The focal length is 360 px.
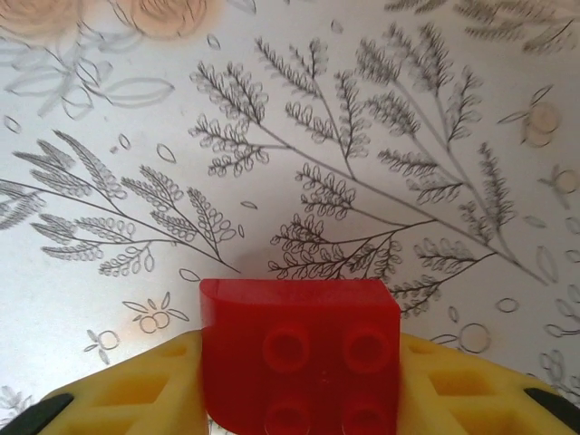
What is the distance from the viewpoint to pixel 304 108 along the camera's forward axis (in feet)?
0.348

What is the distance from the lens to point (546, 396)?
0.197ft

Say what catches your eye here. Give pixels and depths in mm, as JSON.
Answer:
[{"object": "red brick", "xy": [298, 327], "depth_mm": 71}]

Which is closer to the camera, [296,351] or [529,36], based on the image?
[296,351]

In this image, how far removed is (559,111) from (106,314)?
149mm

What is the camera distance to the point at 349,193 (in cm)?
10.5

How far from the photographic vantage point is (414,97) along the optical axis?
0.106 metres

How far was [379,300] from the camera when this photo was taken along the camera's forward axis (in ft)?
0.247

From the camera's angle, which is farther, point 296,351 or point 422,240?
point 422,240

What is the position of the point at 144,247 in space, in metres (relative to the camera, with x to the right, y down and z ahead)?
(-0.044, 0.009, 0.105)

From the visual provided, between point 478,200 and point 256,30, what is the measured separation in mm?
84

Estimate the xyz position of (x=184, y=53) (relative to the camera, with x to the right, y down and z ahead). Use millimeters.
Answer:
(-33, -50, 107)

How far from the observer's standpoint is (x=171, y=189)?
0.105m

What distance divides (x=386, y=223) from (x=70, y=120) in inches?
3.94

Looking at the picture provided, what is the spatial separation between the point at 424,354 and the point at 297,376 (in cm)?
2.8

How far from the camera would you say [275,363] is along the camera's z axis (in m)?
0.071

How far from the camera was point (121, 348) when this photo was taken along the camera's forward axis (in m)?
0.104
